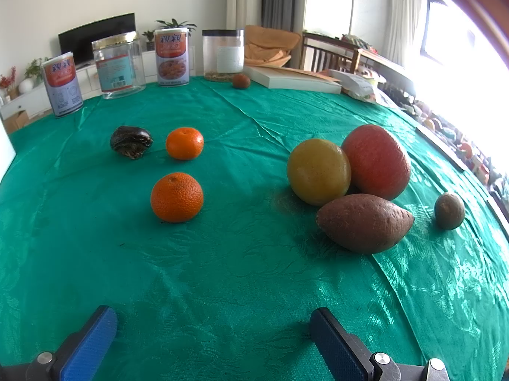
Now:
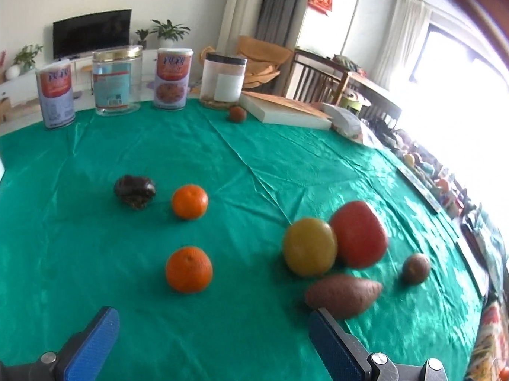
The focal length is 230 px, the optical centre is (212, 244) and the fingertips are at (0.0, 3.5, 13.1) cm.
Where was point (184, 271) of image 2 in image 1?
[168, 193]
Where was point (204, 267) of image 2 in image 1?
[192, 190]
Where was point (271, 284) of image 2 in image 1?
[277, 214]
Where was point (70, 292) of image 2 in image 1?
[58, 236]
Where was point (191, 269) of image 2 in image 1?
[175, 190]
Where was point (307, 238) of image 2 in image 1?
[312, 156]
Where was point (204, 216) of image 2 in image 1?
[201, 156]
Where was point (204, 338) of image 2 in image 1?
[193, 271]
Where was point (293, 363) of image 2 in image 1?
[310, 305]
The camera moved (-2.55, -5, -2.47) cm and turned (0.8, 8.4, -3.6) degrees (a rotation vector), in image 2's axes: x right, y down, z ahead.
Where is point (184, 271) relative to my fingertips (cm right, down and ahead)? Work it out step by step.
Same point in image 1: (168, 193)
Lens distortion: small
Without the rotation = (168, 193) rotated by (-0.8, -8.4, 3.6) degrees = (135, 191)
Disparity in y = 191 - 271 = -80 px
Pixels from centre = 191 - 244 = -53 px
Depth = (focal length * move down - pixels from centre * move ahead) / disparity = (230 * (-5) - (-53) * (-2.47)) / (-80) = (-1150 - 130.91) / (-80) = -1280.91 / (-80) = 16.0 cm
Right of the camera = (x - centre x) * depth / focal length = (184 - 212) * 16.0 / 230 = -1.9 cm
Down from the camera = (y - centre y) * depth / focal length = (271 - 244) * 16.0 / 230 = 1.9 cm
From the fingertips = (right, down, depth) - fingertips = (-1.9, 1.9, 16.0) - (0.0, 3.5, 13.1) = (-1.9, -1.6, 2.9) cm
Would closing now pinch that exact spot? no
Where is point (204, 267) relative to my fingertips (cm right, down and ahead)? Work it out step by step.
Same point in image 1: (192, 190)
Lens distortion: small
Without the rotation = (192, 190) rotated by (-0.8, -8.4, 3.6) degrees = (161, 190)
Disparity in y = 190 - 267 = -77 px
Pixels from centre = 190 - 244 = -54 px
Depth = (focal length * move down - pixels from centre * move ahead) / disparity = (230 * (-5) - (-54) * (-2.47)) / (-77) = (-1150 - 133.38) / (-77) = -1283.38 / (-77) = 16.7 cm
Right of the camera = (x - centre x) * depth / focal length = (204 - 212) * 16.7 / 230 = -0.6 cm
Down from the camera = (y - centre y) * depth / focal length = (267 - 244) * 16.7 / 230 = 1.7 cm
From the fingertips = (right, down, depth) - fingertips = (-0.6, 1.7, 16.7) - (0.0, 3.5, 13.1) = (-0.6, -1.8, 3.6) cm
Would closing now pinch that exact spot? no
